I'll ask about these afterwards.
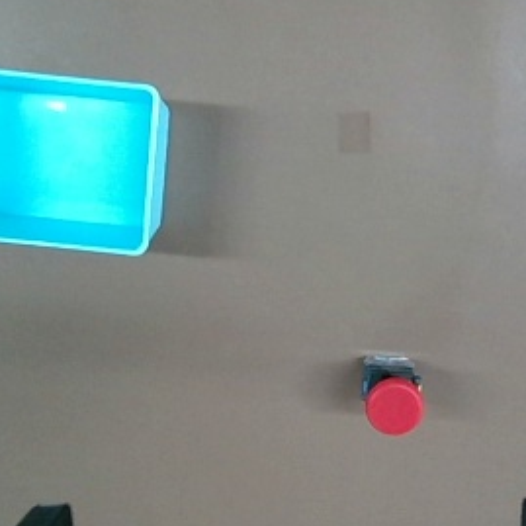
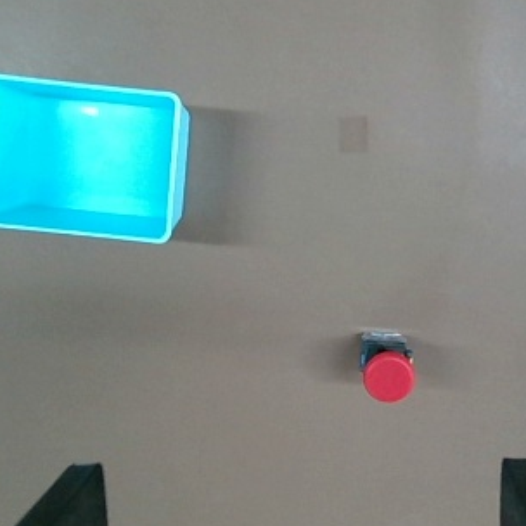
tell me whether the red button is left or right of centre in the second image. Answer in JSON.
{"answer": "right"}
